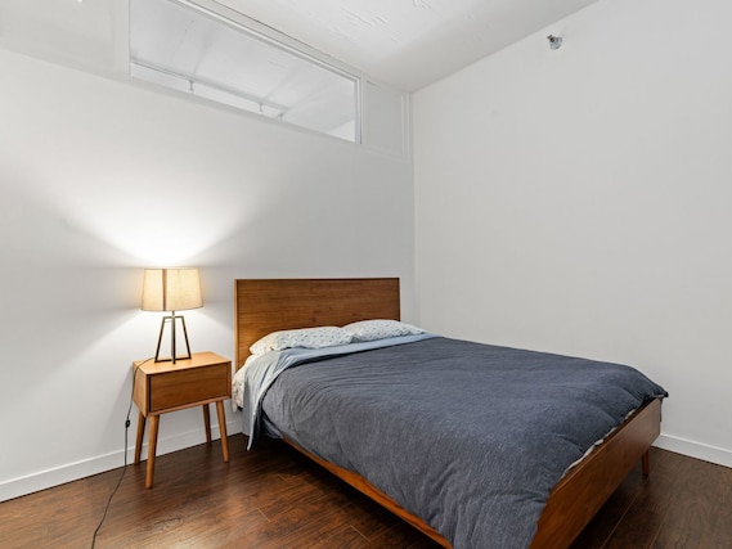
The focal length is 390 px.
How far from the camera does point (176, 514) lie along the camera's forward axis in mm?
1881

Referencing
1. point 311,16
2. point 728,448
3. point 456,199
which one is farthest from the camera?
point 456,199

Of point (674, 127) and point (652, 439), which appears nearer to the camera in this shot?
point (652, 439)

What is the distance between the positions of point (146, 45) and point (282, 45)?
1.02 meters

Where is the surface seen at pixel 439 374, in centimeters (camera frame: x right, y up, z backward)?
(40, -54, -209)

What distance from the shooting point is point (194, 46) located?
285 cm

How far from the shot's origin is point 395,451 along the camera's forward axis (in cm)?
151

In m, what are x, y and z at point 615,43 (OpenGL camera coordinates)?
(1.76, 1.63, -2.69)

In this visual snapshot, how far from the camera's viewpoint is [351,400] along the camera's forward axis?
1.80m

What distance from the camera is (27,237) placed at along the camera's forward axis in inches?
84.1

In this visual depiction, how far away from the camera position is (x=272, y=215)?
3.11 m

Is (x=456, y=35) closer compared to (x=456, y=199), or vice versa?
(x=456, y=35)

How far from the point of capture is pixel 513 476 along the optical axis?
3.90 ft

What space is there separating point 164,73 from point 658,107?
3.27m

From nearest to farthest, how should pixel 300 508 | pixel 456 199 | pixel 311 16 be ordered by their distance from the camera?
pixel 300 508 → pixel 311 16 → pixel 456 199

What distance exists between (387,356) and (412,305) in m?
1.69

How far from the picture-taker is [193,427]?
2671 mm

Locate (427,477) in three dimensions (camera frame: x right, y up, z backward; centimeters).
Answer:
(22, -72, -137)

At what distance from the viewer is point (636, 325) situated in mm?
2621

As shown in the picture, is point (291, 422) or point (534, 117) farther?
point (534, 117)

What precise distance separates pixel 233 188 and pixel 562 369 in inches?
97.2

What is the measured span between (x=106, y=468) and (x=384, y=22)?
3530 mm

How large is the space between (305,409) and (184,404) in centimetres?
75
